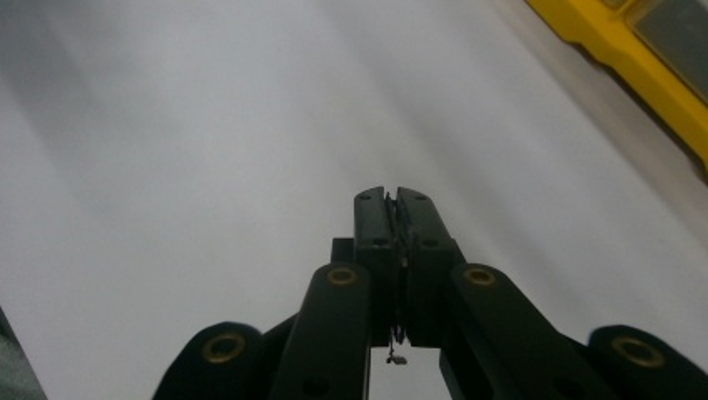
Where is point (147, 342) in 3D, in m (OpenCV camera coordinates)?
(-0.113, 0.079, 0.199)

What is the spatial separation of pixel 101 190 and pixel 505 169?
0.245 meters

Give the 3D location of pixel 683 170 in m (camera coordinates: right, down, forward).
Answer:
(0.206, -0.018, 0.224)

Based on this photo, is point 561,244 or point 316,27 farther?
point 316,27

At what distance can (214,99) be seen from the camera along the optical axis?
9.02 inches

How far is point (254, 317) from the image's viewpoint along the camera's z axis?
0.665 feet

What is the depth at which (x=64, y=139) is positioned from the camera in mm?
222

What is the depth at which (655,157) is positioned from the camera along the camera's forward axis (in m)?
0.226

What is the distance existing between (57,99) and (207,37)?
10.1 cm

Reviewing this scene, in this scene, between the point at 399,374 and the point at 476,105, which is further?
the point at 476,105

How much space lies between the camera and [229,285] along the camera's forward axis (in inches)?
8.11

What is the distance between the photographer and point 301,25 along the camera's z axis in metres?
0.241

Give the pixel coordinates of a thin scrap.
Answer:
(398, 359)

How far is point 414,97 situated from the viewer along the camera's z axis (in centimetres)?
23.1

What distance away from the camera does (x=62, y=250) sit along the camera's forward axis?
208 mm

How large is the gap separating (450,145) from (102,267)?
8.54 inches

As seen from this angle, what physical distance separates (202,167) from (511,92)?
20.0 centimetres
